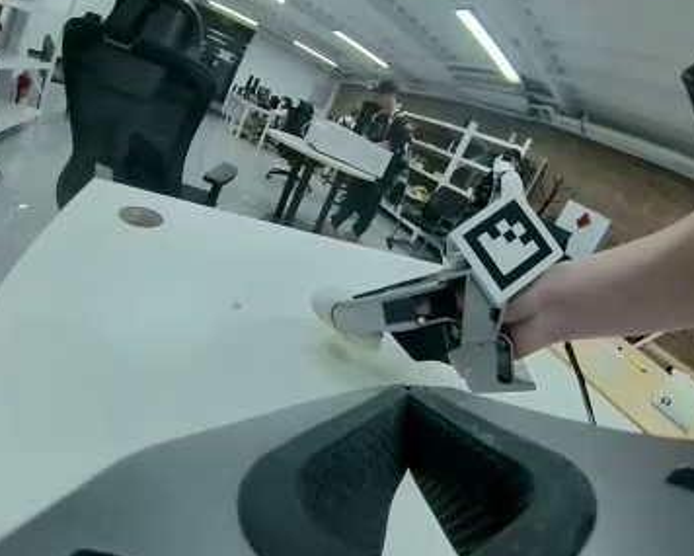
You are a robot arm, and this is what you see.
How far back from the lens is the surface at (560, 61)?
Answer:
220.1 cm.
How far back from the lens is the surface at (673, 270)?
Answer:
14.1 cm.
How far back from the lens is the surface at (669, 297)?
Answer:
14.7 cm.
